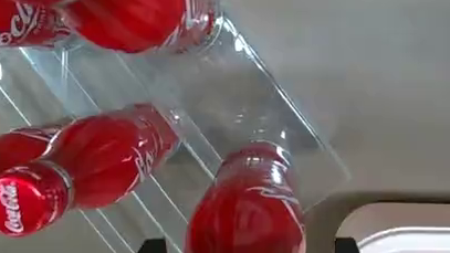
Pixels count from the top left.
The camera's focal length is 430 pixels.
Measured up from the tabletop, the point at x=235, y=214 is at 26.7 centimeters.
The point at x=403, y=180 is 0.0 centimeters above the tabletop.
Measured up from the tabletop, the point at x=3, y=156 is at 15.9 centimeters.
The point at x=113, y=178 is 21.0 centimeters above the tabletop.
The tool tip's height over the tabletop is 27.9 centimeters.
